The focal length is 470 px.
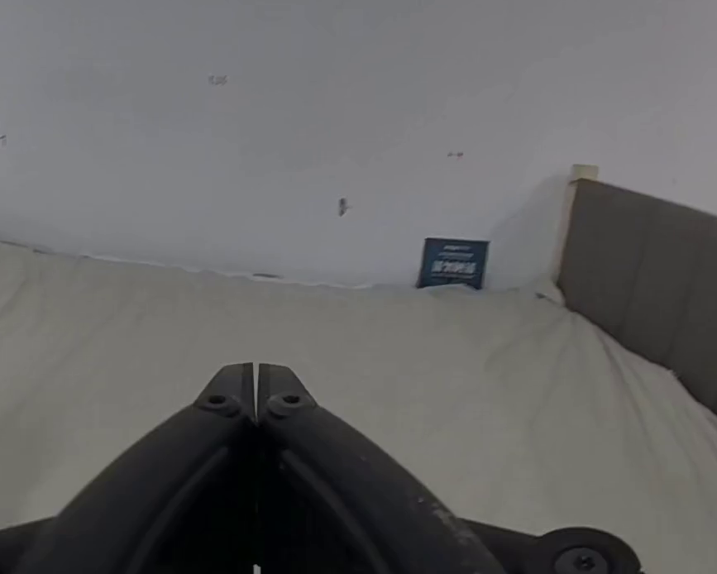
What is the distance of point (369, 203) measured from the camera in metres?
1.155

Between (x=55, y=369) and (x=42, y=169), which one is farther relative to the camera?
(x=42, y=169)

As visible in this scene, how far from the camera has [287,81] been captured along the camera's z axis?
3.371 ft

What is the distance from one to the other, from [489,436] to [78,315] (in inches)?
27.03

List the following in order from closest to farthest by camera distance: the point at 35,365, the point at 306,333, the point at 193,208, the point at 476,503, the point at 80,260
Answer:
1. the point at 476,503
2. the point at 35,365
3. the point at 306,333
4. the point at 80,260
5. the point at 193,208

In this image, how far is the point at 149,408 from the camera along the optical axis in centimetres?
56.3

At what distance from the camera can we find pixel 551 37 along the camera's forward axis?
1.056 m

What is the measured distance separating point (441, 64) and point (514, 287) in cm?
62.2

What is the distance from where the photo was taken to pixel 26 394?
504 millimetres

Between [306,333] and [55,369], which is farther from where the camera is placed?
[306,333]

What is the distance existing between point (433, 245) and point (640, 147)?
0.682 meters

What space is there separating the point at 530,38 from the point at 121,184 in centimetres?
113.0

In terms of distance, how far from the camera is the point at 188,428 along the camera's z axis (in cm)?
8.5

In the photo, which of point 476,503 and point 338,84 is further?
point 338,84

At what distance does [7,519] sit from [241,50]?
1.036m

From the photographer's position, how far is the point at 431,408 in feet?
2.203

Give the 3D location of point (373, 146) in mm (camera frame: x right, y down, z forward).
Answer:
(41, -336, 1107)

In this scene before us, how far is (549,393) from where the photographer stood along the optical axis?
2.344 feet

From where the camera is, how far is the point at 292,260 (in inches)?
46.61

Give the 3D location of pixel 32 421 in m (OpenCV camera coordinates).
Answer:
(-0.374, 0.187, 0.467)

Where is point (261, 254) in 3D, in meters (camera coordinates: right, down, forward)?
(-0.243, -0.080, 1.170)

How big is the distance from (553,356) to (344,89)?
74.8 centimetres

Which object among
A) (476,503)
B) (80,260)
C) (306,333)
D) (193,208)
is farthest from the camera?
(193,208)
